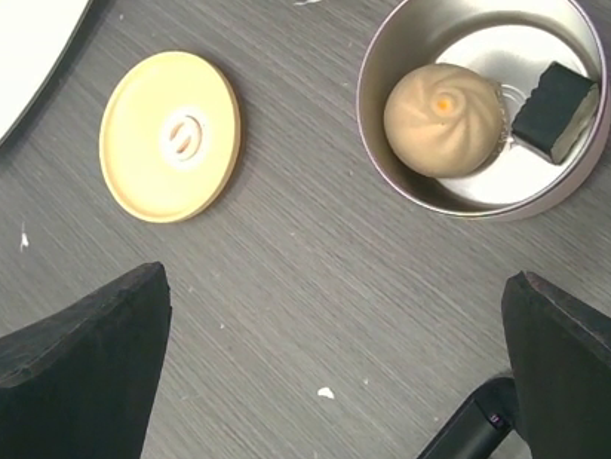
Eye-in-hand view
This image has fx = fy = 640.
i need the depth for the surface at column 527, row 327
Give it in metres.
0.129
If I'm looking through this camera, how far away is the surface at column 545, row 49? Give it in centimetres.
32.4
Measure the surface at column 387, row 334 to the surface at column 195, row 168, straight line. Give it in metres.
0.166
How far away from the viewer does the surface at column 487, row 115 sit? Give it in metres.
0.310
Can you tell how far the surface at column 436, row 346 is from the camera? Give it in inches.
13.9
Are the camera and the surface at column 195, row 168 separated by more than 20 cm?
Yes.
